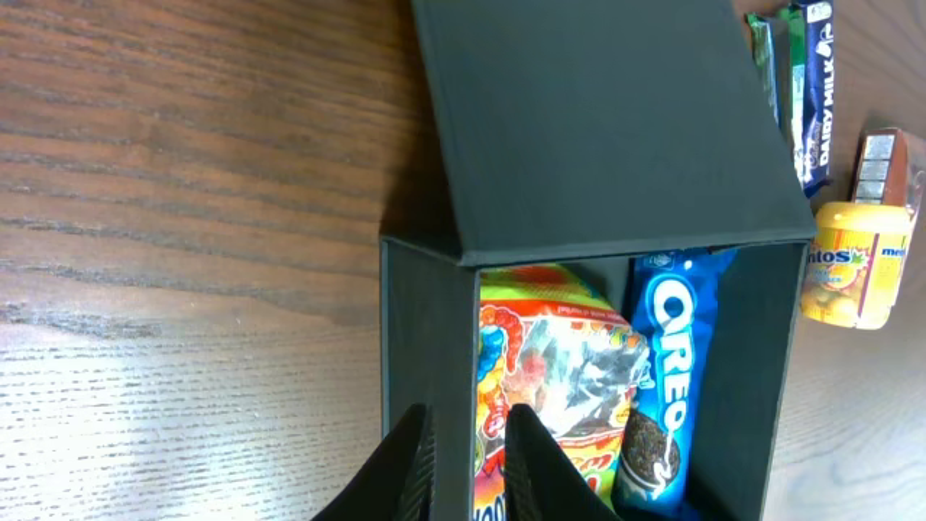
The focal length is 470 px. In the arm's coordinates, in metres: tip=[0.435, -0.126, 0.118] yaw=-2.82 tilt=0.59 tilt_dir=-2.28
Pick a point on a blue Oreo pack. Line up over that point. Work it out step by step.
Blue Oreo pack: at (676, 275)
Where the gripper would land: (319, 296)
Error right in the picture ~ 0.184 m
Error up in the picture ~ 0.000 m
Picture right, in the arm's axes = (cos(yaw), sin(yaw)) = (cos(-2.82), sin(-2.82)) = (-0.949, -0.316)
Picture up, in the arm's axes = (-sin(yaw), cos(yaw)) = (0.316, -0.949)
Move = error right * picture right + error up * picture up = 0.184 * (-0.949, -0.316) + 0.000 * (0.316, -0.949) = (-0.175, -0.058) m
New position = tip + move = (0.435, -0.126) + (-0.175, -0.058) = (0.260, -0.184) m
Distance to move = sqrt((-0.175)**2 + (-0.058)**2) = 0.184 m
Lined up before the move (within 0.02 m)? 0.184 >= 0.02, so no
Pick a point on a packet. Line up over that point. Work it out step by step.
Packet: at (565, 353)
Where the gripper would land: (319, 296)
Error right in the picture ~ 0.106 m
Error up in the picture ~ -0.032 m
Picture right, in the arm's axes = (cos(yaw), sin(yaw)) = (cos(-2.82), sin(-2.82)) = (-0.949, -0.316)
Picture up, in the arm's axes = (-sin(yaw), cos(yaw)) = (0.316, -0.949)
Move = error right * picture right + error up * picture up = 0.106 * (-0.949, -0.316) + (-0.032) * (0.316, -0.949) = (-0.111, -0.003) m
New position = tip + move = (0.435, -0.126) + (-0.111, -0.003) = (0.324, -0.129) m
Distance to move = sqrt((-0.111)**2 + (-0.003)**2) = 0.111 m
Lined up before the move (within 0.02 m)? 0.111 >= 0.02, so no
